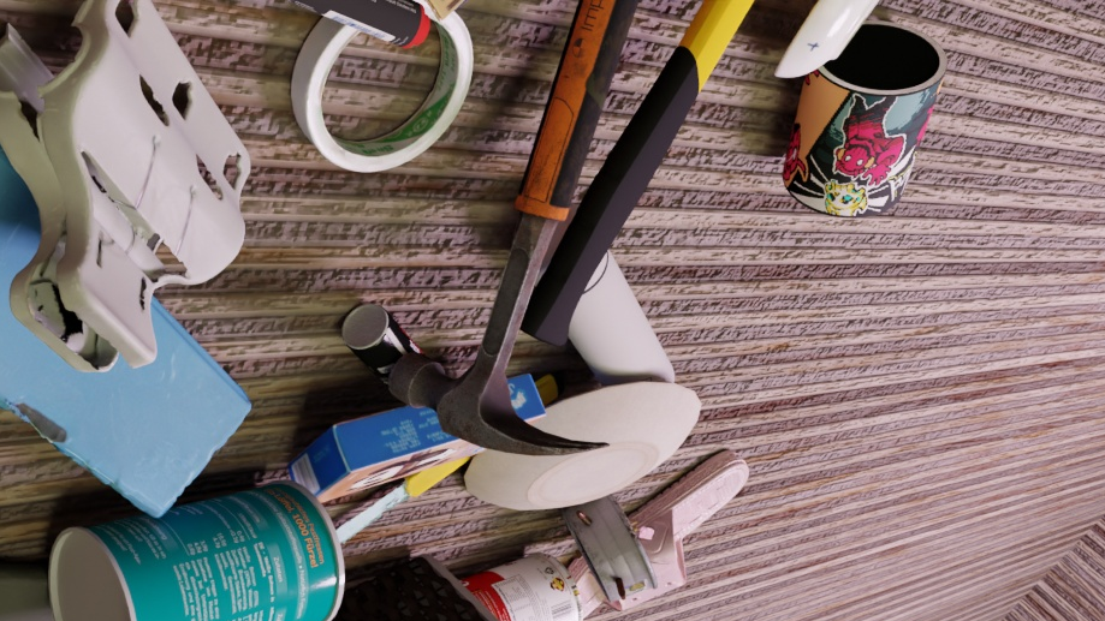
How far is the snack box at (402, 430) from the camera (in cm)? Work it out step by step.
Edges: (288, 479), (542, 393)
True size across the view ~ 17.5 cm
Size in pixels = sqrt((542 - 288)**2 + (479 - 393)**2) = 268 px
Focal length ~ 1100 px
Depth = focal length * true size / size in pixels = 1100 * 17.5 / 268 = 71.8 cm
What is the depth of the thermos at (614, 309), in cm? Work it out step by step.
Edges: (605, 251), (674, 381)
True size across the view ~ 10.1 cm
Size in pixels = sqrt((674 - 605)**2 + (381 - 251)**2) = 147 px
Depth = focal length * true size / size in pixels = 1100 * 10.1 / 147 = 75.6 cm
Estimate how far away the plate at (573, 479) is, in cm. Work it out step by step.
Edges: (465, 486), (700, 409)
True size across the view ~ 18.9 cm
Size in pixels = sqrt((700 - 465)**2 + (486 - 409)**2) = 247 px
Depth = focal length * true size / size in pixels = 1100 * 18.9 / 247 = 84.2 cm
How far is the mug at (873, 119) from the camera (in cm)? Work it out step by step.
Edges: (892, 24), (827, 214)
True size across the view ~ 13.5 cm
Size in pixels = sqrt((892 - 827)**2 + (214 - 24)**2) = 201 px
Depth = focal length * true size / size in pixels = 1100 * 13.5 / 201 = 73.9 cm
